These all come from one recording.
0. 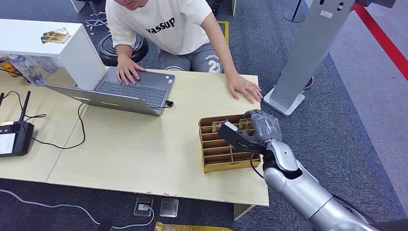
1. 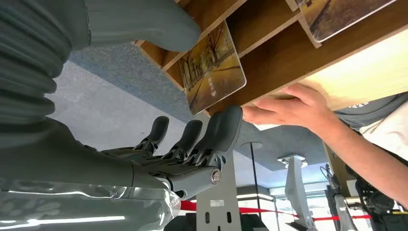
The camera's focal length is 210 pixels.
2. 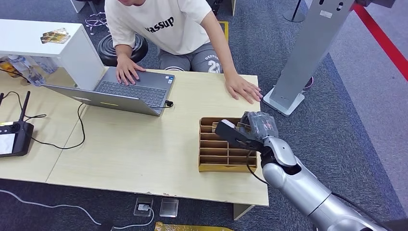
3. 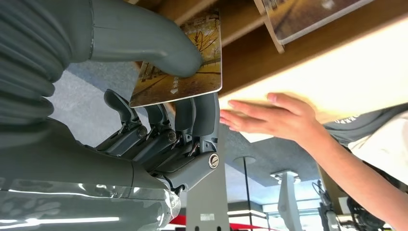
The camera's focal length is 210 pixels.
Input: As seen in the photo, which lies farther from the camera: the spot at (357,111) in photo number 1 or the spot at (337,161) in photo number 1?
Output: The spot at (337,161) in photo number 1.
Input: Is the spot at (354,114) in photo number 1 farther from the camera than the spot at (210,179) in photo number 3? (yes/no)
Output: No.
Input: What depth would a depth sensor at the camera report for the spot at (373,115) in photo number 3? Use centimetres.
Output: 62 centimeters.
